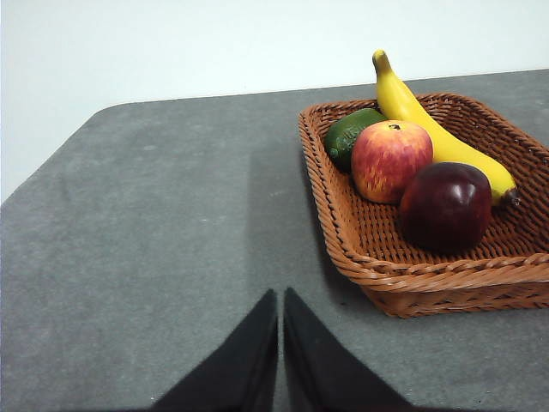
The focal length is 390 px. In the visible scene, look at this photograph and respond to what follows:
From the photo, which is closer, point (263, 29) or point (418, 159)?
point (418, 159)

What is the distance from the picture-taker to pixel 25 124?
701 millimetres

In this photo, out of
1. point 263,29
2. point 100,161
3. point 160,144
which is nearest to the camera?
point 100,161

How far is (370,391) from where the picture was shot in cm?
7.0

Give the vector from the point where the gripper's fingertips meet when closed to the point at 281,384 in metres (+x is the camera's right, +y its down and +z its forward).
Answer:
(-0.001, 0.073, 0.102)

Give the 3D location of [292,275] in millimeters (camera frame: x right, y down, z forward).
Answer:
(9, 53, 300)

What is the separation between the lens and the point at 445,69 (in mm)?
715

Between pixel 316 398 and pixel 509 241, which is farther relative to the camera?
pixel 509 241

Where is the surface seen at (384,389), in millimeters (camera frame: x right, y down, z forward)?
(19, 33, 72)

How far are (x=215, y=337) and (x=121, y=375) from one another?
0.06 m

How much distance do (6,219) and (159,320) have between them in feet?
0.78

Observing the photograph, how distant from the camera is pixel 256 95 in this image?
0.70 meters

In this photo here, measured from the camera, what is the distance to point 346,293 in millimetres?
279

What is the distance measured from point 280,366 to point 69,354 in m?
0.14

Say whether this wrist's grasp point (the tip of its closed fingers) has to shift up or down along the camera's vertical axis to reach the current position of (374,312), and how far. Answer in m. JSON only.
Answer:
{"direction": "down", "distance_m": 0.042}

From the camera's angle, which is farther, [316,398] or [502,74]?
[502,74]

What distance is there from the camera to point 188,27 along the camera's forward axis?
2.093 ft

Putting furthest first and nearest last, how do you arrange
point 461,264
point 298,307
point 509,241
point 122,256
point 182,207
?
point 182,207
point 122,256
point 509,241
point 461,264
point 298,307

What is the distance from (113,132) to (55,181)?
0.15 metres

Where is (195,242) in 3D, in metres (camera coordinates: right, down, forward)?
(-0.075, 0.032, 0.341)

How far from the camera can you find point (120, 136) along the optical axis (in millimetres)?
572

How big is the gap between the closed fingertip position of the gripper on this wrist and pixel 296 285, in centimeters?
16.9

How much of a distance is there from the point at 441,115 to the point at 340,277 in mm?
258

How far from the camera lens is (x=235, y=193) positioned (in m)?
0.41

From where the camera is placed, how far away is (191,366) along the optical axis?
23.8 centimetres

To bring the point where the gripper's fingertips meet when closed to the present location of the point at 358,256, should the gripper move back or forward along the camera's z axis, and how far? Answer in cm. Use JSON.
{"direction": "forward", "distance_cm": 9.5}

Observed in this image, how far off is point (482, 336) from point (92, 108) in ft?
2.28
